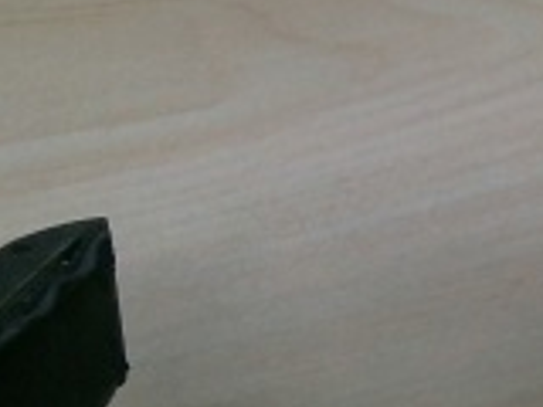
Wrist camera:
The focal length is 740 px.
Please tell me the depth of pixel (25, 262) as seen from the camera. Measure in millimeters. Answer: It's roughly 85 mm from the lens.
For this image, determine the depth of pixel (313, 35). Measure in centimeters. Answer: About 15.1 cm.
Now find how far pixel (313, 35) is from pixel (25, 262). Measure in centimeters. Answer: Estimated: 8.5 cm.
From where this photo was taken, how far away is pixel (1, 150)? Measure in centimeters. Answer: That's 14.7 cm.
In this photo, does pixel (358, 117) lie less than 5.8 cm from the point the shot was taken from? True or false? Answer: false
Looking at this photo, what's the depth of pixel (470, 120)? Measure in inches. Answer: Maybe 5.4 in.
